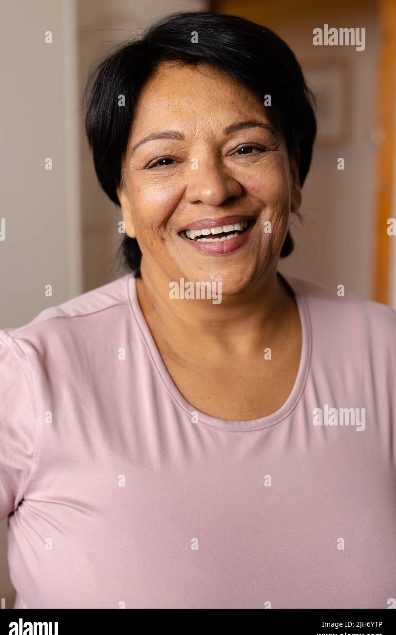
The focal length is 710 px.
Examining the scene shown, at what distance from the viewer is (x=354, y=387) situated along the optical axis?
4.28 ft

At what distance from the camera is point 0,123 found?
2.06 m

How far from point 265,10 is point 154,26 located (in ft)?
11.7

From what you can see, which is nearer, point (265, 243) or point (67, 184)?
point (265, 243)

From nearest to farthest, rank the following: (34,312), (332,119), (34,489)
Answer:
1. (34,489)
2. (34,312)
3. (332,119)

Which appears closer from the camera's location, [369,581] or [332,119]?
[369,581]

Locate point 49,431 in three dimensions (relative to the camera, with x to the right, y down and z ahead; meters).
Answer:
(-0.23, 0.17, 1.08)

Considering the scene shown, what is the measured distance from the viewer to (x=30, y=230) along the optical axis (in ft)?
7.10

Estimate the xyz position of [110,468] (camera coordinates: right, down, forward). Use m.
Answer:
(-0.13, 0.23, 1.10)

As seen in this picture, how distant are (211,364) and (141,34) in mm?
590

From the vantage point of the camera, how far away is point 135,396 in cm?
116

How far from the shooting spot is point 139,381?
1.18 m

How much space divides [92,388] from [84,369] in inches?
1.4

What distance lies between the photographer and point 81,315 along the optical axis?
1237 millimetres

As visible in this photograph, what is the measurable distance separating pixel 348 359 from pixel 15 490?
637mm

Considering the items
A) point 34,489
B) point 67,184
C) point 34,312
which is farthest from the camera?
point 67,184

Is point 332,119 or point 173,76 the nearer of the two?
point 173,76

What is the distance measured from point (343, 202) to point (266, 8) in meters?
1.32

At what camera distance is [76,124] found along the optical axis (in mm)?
2509

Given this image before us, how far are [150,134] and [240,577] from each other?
71 cm

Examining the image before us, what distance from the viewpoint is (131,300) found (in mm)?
1289

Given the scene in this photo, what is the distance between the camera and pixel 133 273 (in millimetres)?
1397

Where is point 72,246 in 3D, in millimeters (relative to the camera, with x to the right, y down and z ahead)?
(-433, -245, 2445)
